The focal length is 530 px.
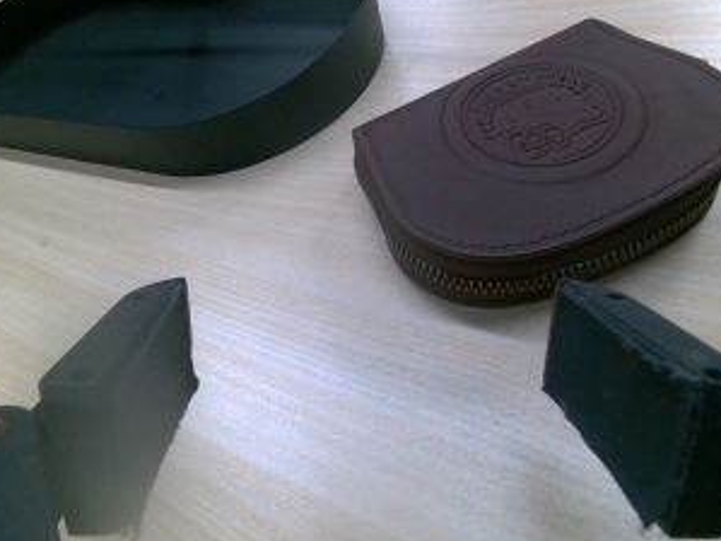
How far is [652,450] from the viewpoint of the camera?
75 mm

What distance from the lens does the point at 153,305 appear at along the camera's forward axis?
8.4 cm

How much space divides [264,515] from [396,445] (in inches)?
1.64

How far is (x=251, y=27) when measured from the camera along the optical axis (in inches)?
11.62

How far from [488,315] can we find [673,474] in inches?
3.67

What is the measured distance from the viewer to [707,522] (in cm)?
7.3

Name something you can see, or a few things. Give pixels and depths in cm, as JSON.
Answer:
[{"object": "pouch", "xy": [558, 143], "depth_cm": 16.1}]

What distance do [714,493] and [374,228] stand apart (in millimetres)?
136

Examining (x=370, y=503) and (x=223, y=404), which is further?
(x=223, y=404)

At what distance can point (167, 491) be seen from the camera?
0.15 m

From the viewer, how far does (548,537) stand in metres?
0.13

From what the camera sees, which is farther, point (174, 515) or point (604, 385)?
point (174, 515)

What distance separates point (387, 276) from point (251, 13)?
21.0cm

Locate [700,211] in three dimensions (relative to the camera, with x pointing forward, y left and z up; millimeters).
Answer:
(156, -96, 17)

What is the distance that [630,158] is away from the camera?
15.3 centimetres

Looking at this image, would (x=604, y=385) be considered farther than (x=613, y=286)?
No

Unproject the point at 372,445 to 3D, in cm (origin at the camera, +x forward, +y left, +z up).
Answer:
(14.8, -0.3, -4.9)

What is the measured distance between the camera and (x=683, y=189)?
144 mm
